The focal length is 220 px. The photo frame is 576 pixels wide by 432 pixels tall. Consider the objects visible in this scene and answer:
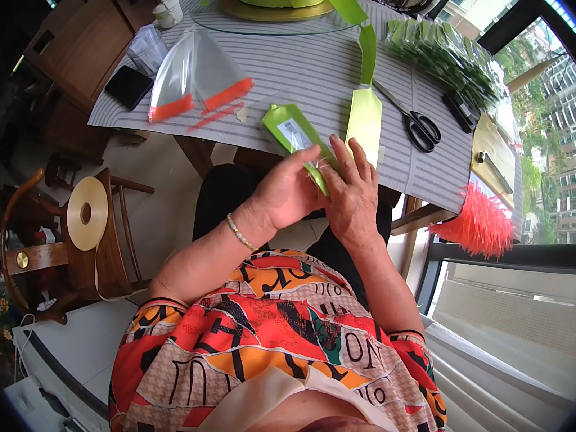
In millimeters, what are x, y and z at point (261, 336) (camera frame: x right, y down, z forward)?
(-28, 127, 207)

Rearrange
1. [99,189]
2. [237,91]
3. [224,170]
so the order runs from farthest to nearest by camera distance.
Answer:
[99,189]
[224,170]
[237,91]

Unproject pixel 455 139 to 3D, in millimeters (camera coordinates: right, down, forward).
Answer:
(375, -173, 368)

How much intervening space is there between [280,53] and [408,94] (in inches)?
11.22

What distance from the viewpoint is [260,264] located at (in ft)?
1.257

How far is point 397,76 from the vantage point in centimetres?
37.7

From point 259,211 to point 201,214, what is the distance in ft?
0.950

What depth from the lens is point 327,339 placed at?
0.741ft

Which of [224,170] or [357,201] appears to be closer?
[357,201]

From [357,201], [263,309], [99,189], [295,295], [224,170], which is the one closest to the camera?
[263,309]

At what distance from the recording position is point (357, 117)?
33.5 cm

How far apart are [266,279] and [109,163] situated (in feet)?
4.874

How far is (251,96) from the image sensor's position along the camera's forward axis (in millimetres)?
350

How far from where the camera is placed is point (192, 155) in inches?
32.82

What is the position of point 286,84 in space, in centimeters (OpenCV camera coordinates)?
(-0.5, -24.4, 35.7)

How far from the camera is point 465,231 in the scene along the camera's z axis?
0.357 metres

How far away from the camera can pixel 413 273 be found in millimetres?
1044

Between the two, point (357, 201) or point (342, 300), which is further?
point (342, 300)

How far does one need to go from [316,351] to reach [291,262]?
188mm

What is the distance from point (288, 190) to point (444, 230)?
385mm

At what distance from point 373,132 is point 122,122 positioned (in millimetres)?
506

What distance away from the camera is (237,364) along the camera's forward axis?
0.167m
